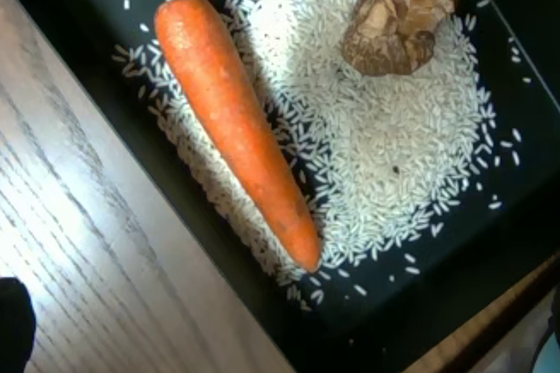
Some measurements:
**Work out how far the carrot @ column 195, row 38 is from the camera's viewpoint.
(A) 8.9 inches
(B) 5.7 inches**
A

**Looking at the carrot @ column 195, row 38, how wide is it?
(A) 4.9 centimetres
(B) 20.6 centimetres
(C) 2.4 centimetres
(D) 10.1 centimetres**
C

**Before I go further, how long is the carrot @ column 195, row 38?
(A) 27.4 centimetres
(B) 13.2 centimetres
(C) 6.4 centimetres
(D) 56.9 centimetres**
B

